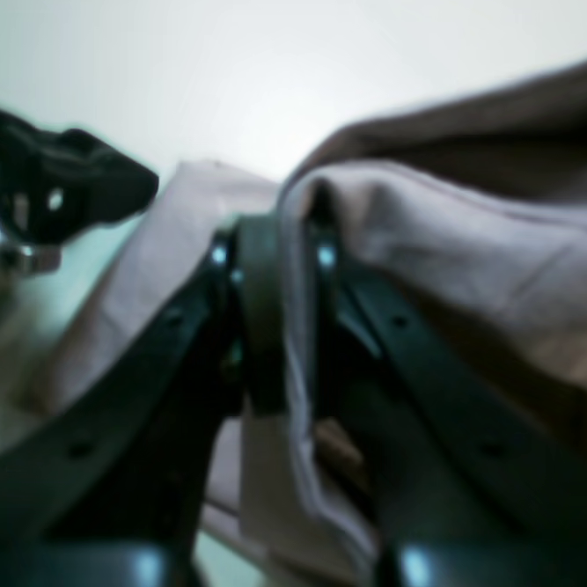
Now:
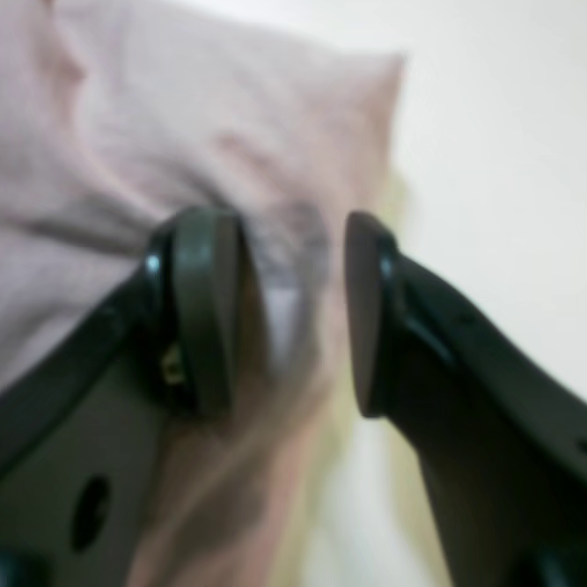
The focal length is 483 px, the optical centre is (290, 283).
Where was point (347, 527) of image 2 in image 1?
hidden
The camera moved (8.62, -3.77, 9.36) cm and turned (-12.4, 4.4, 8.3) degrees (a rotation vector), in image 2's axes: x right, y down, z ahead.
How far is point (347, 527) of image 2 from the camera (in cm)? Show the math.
Same point in image 1: hidden, so can't triangulate
Estimated depth ≈ 15.1 cm
